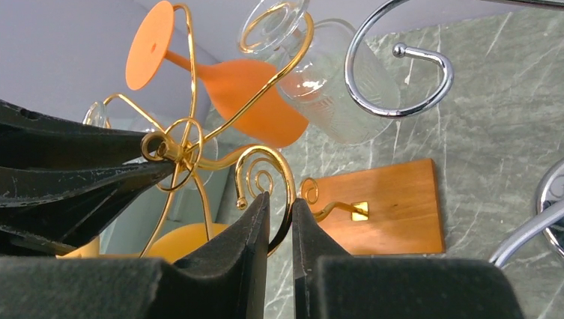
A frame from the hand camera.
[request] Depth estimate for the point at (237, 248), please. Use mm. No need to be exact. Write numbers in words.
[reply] eighty-six millimetres
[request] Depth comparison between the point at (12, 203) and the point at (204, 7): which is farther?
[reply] the point at (204, 7)
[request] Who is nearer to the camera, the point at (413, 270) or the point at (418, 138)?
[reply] the point at (413, 270)
